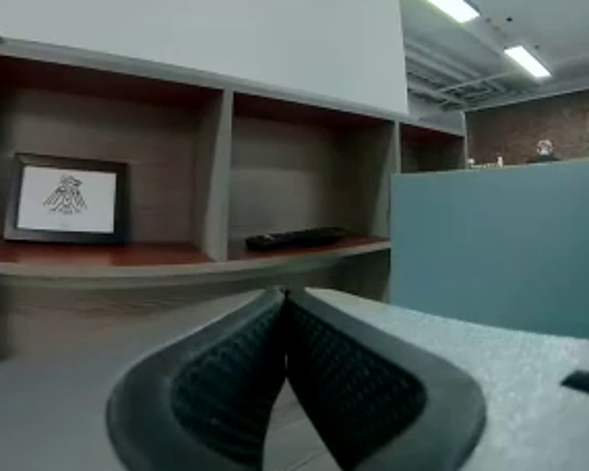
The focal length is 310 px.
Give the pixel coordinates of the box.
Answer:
(505, 246)

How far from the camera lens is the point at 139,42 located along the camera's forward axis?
1.196 feet

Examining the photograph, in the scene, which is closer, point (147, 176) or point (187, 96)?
point (187, 96)

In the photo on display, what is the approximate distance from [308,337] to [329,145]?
0.52m

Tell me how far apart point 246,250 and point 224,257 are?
63 mm

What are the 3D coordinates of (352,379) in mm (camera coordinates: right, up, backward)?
(16, -41, -89)

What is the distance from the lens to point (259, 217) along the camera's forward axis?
1.689ft

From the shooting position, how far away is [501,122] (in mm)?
4492

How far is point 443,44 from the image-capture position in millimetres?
3009

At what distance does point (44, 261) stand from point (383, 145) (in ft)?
1.67

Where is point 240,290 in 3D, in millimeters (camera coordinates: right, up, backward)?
(-86, -91, -519)

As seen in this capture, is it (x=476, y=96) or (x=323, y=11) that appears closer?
(x=323, y=11)

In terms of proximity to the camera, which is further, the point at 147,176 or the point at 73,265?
the point at 147,176

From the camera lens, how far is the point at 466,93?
14.339 feet

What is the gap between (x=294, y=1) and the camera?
1.625 ft

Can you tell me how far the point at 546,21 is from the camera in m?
2.29

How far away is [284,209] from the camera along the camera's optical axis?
539 millimetres
